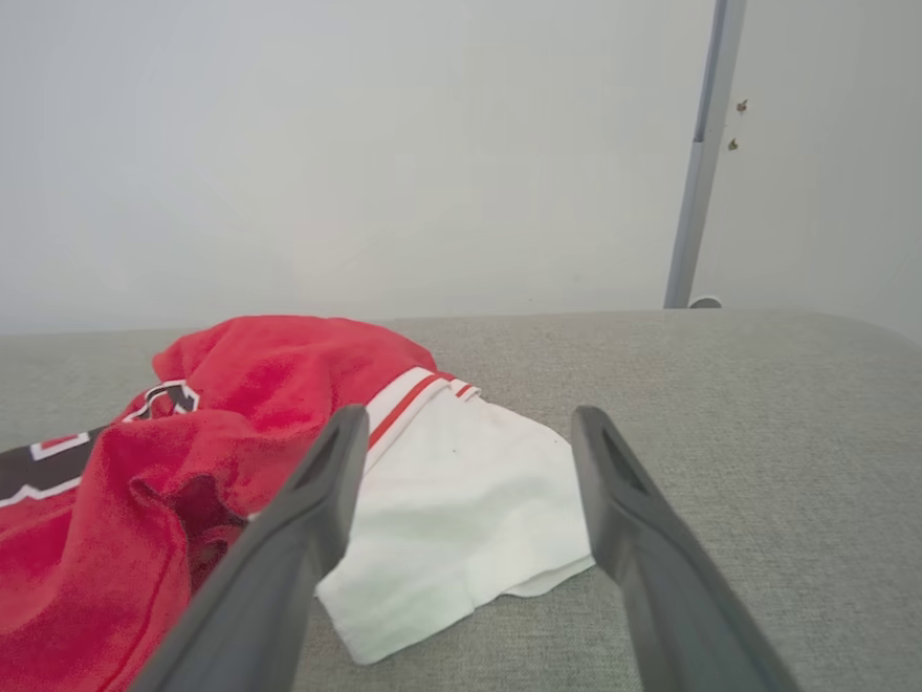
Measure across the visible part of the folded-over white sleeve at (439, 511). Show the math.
Real size ≈ 7.0 cm
Endpoints: (404, 422), (477, 606)
Size in pixels = √((477 − 404)² + (606 − 422)²) = 198 px
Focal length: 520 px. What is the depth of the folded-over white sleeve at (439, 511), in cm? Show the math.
Depth = focal length × real size ÷ size in pixels = 520 × 7.0 ÷ 198 = 18.4 cm
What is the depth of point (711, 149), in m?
0.523
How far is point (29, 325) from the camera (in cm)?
55.2
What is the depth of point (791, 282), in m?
0.602
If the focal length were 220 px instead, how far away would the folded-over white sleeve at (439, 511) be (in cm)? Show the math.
Depth = focal length × real size ÷ size in pixels = 220 × 7.0 ÷ 198 = 7.8 cm
